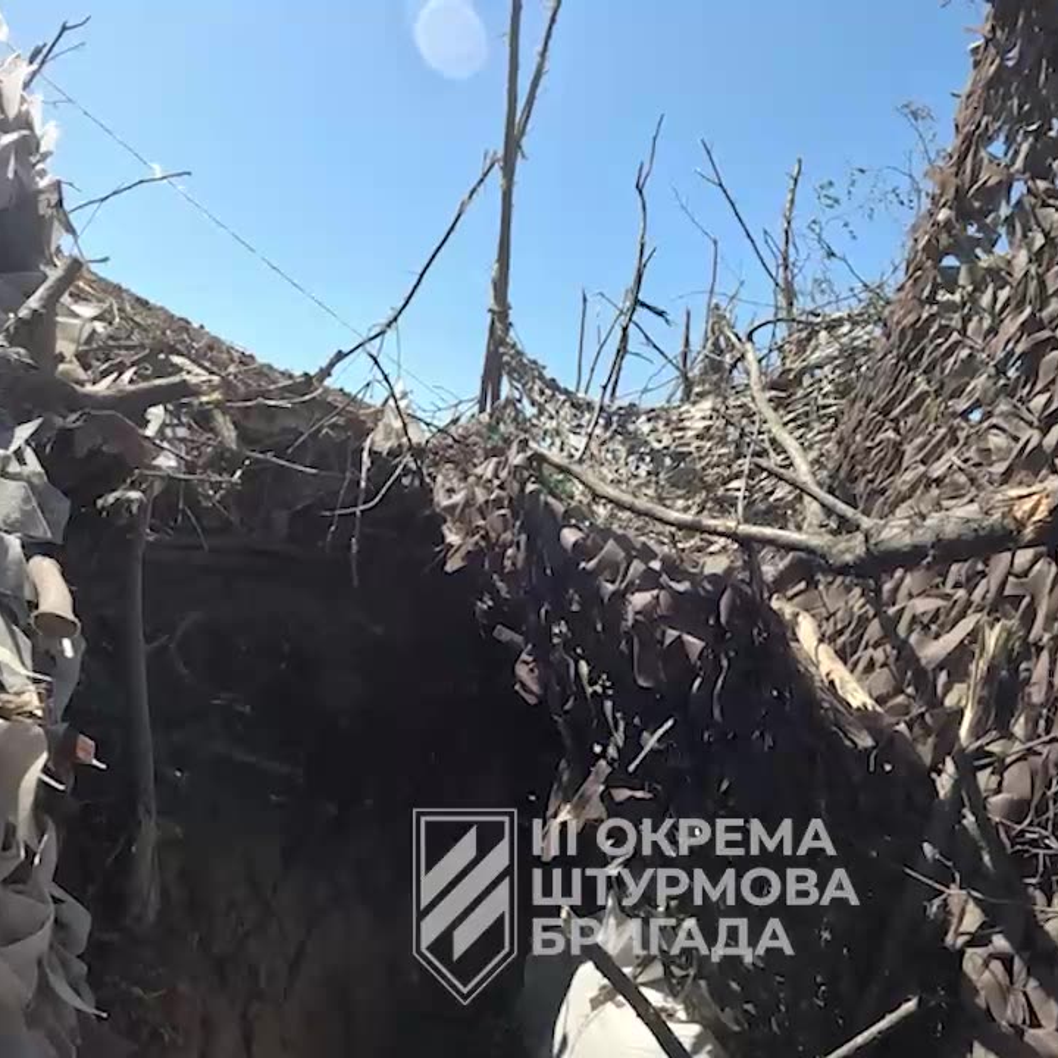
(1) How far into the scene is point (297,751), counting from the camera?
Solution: 370.5 cm.
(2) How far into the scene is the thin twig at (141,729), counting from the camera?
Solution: 305.0 cm.
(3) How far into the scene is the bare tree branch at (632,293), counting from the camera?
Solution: 372.2 cm.
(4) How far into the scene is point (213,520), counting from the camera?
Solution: 340.4 cm.
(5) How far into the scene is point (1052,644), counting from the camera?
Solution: 273.0 cm.
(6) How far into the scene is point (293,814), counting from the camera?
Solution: 365.9 cm.
